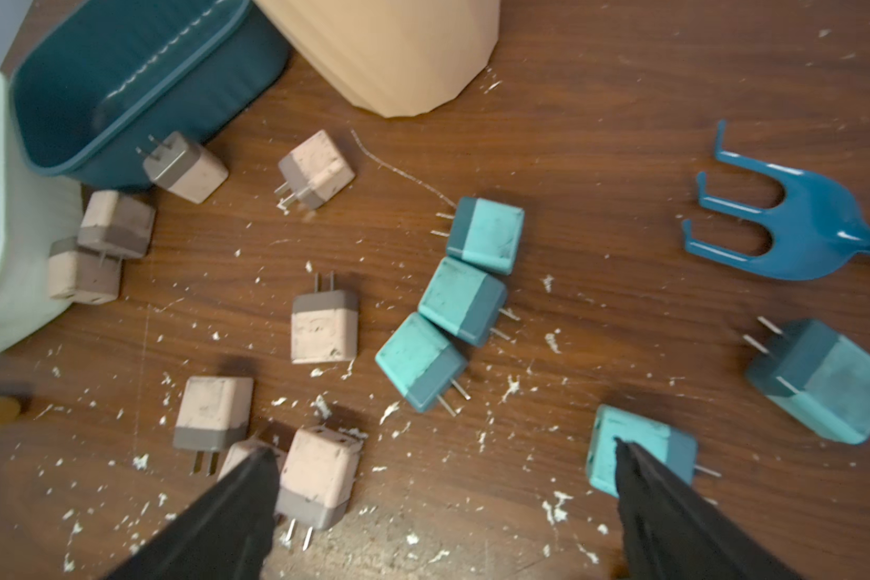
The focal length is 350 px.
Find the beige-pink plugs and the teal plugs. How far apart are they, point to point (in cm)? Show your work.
Beige-pink plugs: at (324, 332), depth ≈ 24.3 cm
Teal plugs: at (463, 298), depth ≈ 22.6 cm
Difference across the image ≈ 9.7 cm
Depth difference = 24.3 - 22.6 = 1.7 cm
Distance = sqrt(difference across the image^2 + depth difference^2) = sqrt(9.7^2 + 1.7^2) = 9.8 cm
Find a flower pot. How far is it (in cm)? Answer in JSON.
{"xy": [377, 21], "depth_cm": 20.7}
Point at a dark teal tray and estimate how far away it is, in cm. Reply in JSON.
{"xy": [132, 48], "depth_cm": 38.2}
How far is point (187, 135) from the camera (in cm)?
32.4
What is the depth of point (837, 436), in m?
0.177
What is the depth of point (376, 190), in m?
0.294
